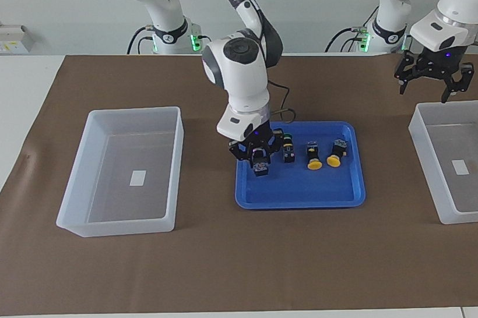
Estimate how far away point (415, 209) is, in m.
0.92
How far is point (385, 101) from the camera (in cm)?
113.5
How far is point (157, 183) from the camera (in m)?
0.95
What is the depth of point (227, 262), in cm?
83.8
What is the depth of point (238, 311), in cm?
77.8
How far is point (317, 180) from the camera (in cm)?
96.6
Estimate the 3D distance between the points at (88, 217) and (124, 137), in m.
0.24
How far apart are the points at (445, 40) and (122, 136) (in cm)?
87.3
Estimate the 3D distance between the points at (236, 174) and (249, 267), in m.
0.23
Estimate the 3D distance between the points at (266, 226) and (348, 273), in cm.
22.3
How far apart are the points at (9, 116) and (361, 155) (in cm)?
104.3
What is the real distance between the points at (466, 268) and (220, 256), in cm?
58.0
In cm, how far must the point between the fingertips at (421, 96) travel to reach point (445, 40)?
20.8
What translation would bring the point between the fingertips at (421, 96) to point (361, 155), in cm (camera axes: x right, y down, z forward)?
-9.3, 15.0, 20.2
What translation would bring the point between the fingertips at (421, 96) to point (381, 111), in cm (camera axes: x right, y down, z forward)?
-0.7, 2.2, 30.6
